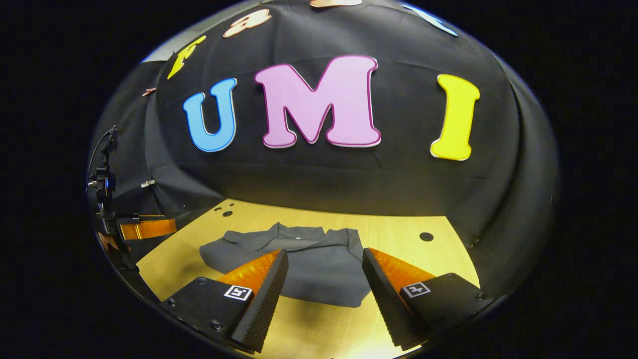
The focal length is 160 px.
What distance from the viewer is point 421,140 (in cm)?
37.1

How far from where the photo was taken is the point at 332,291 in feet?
0.932

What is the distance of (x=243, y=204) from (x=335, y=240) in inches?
20.47

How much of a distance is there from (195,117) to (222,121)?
0.604 ft

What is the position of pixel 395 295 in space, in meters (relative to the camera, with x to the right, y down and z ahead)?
(0.044, 0.075, 0.064)

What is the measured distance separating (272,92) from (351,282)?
0.605 m

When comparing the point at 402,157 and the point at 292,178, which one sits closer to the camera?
the point at 402,157

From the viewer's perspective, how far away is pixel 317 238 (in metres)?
0.494

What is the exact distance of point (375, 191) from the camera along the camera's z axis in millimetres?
520

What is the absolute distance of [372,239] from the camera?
468 mm

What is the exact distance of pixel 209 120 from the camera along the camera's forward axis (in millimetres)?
460

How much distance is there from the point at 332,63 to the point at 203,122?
20.83 inches

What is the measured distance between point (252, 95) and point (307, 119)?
20.2cm

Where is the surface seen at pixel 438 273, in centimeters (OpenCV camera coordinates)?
(31.4, 27.1, 26.8)

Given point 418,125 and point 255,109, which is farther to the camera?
point 255,109

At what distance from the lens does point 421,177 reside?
442mm

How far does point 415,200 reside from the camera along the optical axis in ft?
1.646

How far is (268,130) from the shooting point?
1.472ft

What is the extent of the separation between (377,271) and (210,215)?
0.802 meters

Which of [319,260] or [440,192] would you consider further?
[440,192]

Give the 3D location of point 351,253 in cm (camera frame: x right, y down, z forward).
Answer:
(8.4, 21.3, 38.8)
